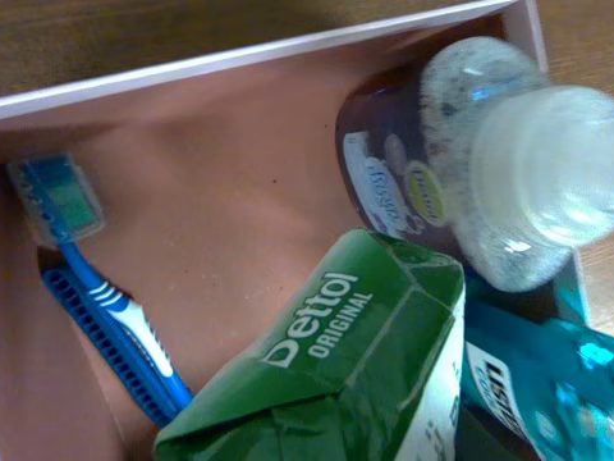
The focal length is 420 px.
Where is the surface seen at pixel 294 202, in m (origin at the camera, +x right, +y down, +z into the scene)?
(-0.006, -0.014, 0.210)

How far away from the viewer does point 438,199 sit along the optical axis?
5.03 inches

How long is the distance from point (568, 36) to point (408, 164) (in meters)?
0.19

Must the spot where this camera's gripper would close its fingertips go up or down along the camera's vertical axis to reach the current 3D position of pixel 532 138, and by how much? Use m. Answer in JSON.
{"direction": "up", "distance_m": 0.056}

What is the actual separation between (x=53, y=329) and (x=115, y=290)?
0.090ft

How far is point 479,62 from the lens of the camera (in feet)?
0.39

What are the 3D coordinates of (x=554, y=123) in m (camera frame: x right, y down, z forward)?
(0.059, -0.025, 0.093)

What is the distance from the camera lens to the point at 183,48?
0.19 metres

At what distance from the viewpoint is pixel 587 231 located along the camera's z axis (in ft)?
0.30

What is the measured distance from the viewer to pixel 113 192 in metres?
0.19

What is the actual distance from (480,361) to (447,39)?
0.12 m

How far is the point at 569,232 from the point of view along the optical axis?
95mm

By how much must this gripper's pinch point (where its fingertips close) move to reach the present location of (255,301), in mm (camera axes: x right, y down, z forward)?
(-33, 2, 115)

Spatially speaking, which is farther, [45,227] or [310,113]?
[310,113]

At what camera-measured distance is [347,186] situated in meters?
0.21

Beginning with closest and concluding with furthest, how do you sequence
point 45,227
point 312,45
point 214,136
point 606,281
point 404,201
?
point 312,45, point 404,201, point 45,227, point 214,136, point 606,281

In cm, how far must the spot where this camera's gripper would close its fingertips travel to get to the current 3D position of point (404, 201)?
7.8

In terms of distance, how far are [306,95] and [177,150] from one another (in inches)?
2.61

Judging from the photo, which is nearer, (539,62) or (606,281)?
(539,62)

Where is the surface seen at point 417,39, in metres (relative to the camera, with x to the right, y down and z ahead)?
(0.039, -0.067, 0.142)

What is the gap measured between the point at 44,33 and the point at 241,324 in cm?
15.2

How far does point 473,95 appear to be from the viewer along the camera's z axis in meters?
0.12

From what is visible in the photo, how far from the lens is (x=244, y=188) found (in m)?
0.20

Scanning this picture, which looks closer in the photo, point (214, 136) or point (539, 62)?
point (539, 62)

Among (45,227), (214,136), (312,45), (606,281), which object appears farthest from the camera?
(606,281)

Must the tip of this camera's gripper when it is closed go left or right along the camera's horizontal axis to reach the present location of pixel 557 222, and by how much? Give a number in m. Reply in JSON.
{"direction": "right", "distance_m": 0.052}

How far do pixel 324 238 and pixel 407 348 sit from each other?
0.14 meters
